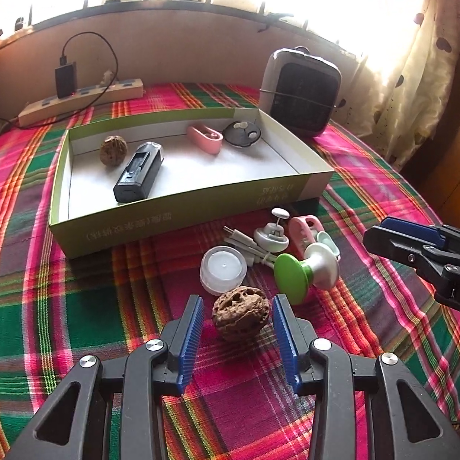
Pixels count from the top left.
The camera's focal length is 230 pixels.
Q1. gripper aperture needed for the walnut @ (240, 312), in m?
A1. 0.030 m

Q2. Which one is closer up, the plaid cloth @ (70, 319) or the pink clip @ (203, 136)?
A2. The plaid cloth

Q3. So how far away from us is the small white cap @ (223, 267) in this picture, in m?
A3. 0.135 m

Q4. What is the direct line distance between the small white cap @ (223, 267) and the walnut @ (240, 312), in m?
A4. 0.034 m

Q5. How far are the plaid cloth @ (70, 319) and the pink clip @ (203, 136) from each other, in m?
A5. 0.210 m

